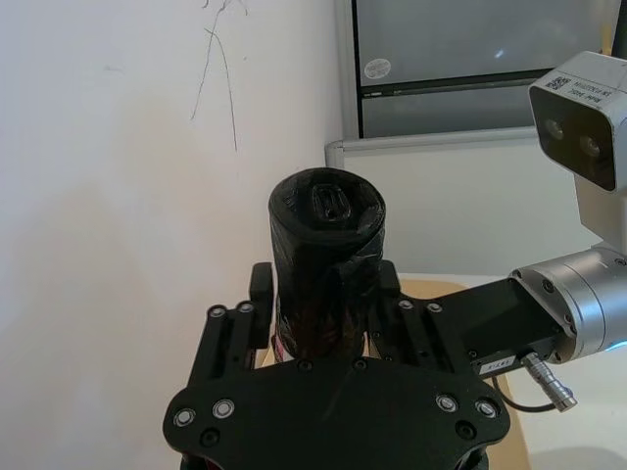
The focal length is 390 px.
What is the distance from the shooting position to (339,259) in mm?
137

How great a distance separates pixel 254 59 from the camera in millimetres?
448

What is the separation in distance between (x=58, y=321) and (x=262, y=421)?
14.2 centimetres

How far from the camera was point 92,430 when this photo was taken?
0.212 meters

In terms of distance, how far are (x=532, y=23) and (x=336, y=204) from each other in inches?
54.82

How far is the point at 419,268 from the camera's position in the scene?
1053 mm

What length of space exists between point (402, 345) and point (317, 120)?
0.811 meters

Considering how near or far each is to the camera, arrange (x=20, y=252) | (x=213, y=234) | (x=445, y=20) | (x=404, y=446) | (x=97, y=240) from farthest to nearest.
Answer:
1. (x=445, y=20)
2. (x=213, y=234)
3. (x=97, y=240)
4. (x=20, y=252)
5. (x=404, y=446)

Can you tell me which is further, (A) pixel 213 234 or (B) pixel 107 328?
(A) pixel 213 234

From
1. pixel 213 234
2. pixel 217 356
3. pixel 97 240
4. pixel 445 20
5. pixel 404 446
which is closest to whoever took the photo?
pixel 404 446

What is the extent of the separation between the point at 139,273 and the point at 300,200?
16.1cm

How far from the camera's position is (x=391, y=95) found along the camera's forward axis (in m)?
1.314

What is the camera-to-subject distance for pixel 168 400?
0.934 ft

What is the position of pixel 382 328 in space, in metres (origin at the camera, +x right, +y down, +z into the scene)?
(0.028, 0.036, 0.152)

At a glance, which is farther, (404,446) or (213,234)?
(213,234)

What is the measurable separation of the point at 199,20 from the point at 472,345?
1.018 feet

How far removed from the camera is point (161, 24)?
258 mm

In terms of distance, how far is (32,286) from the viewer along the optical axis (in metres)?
0.177

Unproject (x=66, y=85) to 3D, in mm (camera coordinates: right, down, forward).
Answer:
(-120, -74, 186)

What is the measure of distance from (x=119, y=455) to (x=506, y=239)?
0.980m

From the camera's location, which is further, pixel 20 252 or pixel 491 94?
pixel 491 94

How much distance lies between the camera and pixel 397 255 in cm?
104.3

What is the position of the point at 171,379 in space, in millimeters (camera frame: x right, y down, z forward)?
(-107, 109, 291)
